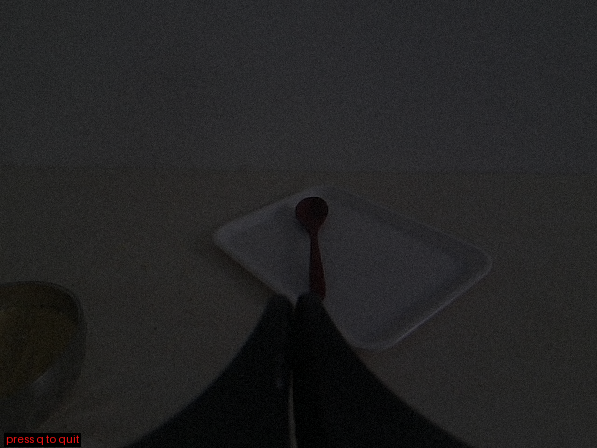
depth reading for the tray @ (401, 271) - 0.468 metres
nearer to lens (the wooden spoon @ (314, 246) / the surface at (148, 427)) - the surface at (148, 427)
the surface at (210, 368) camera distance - 0.374 metres
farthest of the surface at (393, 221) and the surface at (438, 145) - the surface at (438, 145)
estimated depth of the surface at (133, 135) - 0.727 metres
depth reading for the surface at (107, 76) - 0.683 metres
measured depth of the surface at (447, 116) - 0.626 metres
